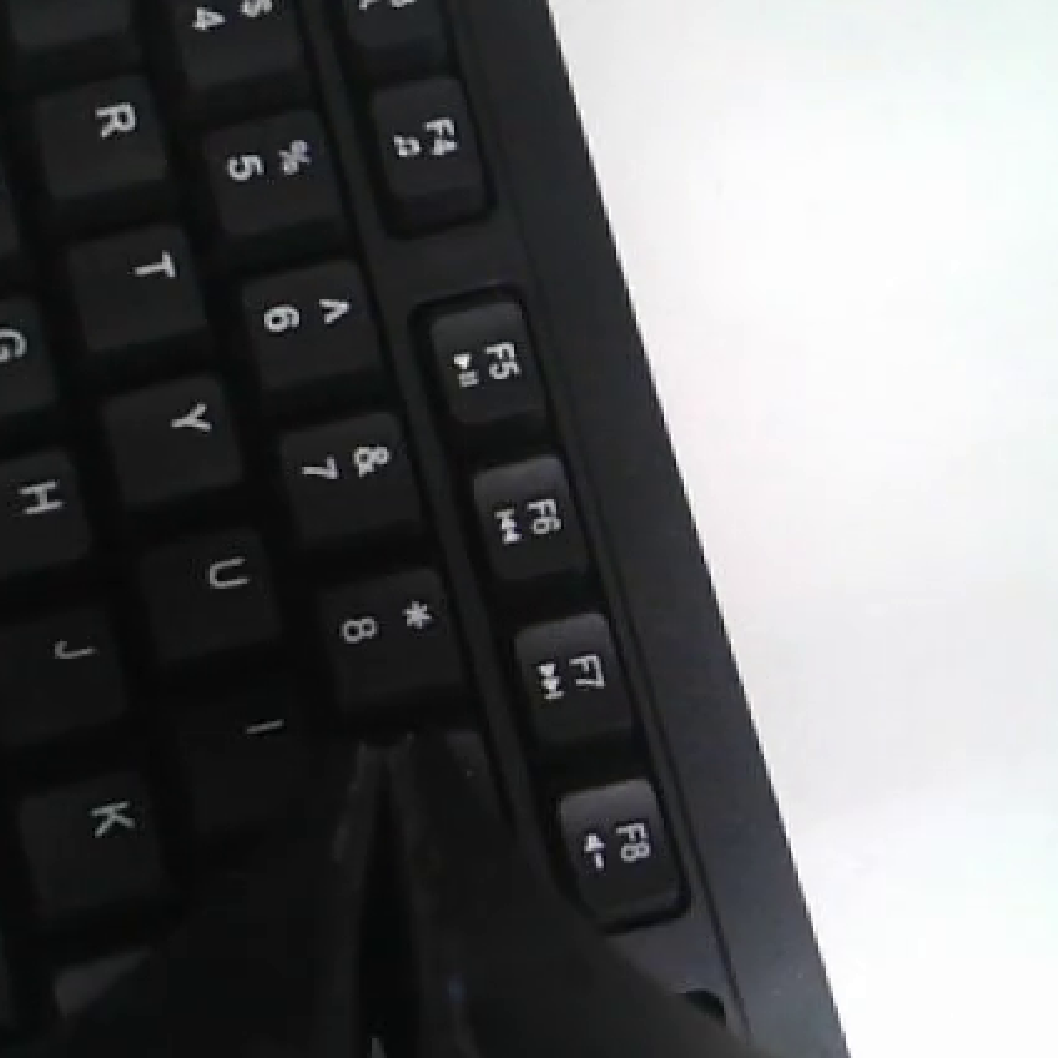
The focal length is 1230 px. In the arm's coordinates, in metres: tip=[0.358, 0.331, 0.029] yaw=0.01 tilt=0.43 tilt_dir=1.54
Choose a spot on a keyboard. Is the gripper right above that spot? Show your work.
Keyboard: pixel (21, 425)
Going straight down, the gripper lands at: (372, 859)
Error right in the picture ≈ -0.042 m
Error up in the picture ≈ 0.049 m
Picture right, in the arm's axes = (cos(yaw), sin(yaw)) = (cos(0.01), sin(0.01)) = (1.000, 0.010)
Picture up, in the arm's axes = (-sin(yaw), cos(yaw)) = (-0.010, 1.000)
Move = error right * picture right + error up * picture up = -0.042 * (1.000, 0.010) + 0.049 * (-0.010, 1.000) = (-0.042, 0.049) m
Goal = tip + move = (0.358, 0.331) + (-0.042, 0.049) = (0.316, 0.380) m
Length of the move = sqrt((-0.042)^2 + 0.049^2) = 0.065 m
Lined up (within 0.02 m)? 0.065 >= 0.02, so no
